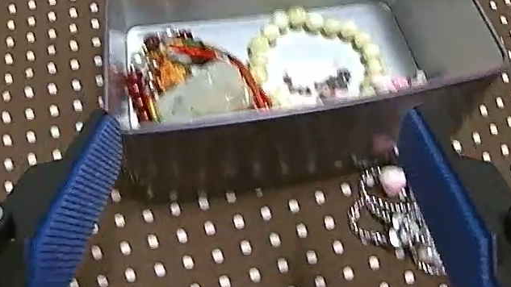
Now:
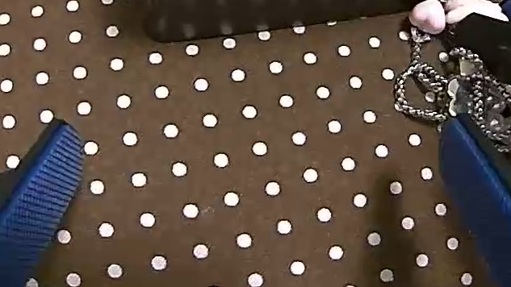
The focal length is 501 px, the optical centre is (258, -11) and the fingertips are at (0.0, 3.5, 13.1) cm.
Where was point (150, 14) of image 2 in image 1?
[142, 187]
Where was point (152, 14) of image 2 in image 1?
[144, 187]
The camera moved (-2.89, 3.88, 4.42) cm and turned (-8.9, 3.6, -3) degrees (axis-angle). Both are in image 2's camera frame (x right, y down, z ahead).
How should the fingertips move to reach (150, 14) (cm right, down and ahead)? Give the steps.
In image 1: (142, 187)
Lens distortion: too large to triangulate
Estimated depth ~ 14.0 cm
Right of the camera = (x - centre x) * depth / focal length = (150 - 258) * 14.0 / 501 = -3.0 cm
Down from the camera = (y - centre y) * depth / focal length = (14 - (-11)) * 14.0 / 501 = 0.7 cm
From the fingertips = (right, down, depth) - fingertips = (-3.0, 0.7, 14.0) - (0.0, 3.5, 13.1) = (-3.0, -2.8, 0.9) cm
Is that point where the fingertips would close? no
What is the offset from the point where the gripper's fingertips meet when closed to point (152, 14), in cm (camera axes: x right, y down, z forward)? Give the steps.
In image 1: (144, 187)
Lens distortion: too large to triangulate
Estimated depth ~ 13.9 cm
Right of the camera = (x - centre x) * depth / focal length = (152 - 258) * 13.9 / 501 = -2.9 cm
Down from the camera = (y - centre y) * depth / focal length = (14 - (-11)) * 13.9 / 501 = 0.7 cm
From the fingertips = (right, down, depth) - fingertips = (-2.9, 0.7, 13.9) - (0.0, 3.5, 13.1) = (-2.9, -2.8, 0.8) cm
Is that point where the fingertips would close? no
